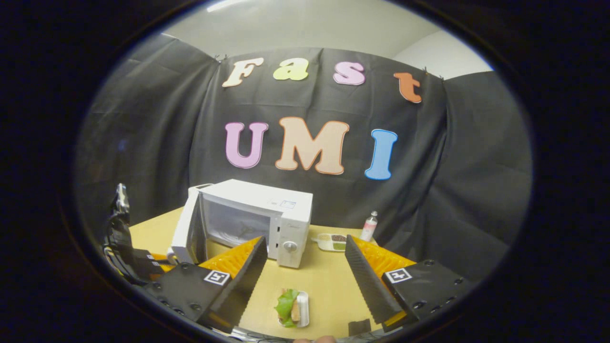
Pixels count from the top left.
At what distance from the camera does the spot at (333, 223) appear, in centimeters? Digits only. -> 82.8
If you measured from the camera, would the spot at (304, 234) or the spot at (429, 201) be closer? -> spot at (304, 234)
Tell me the distance from the viewpoint to the spot at (406, 188). Report lengths in centimeters. Digits only. -> 74.3
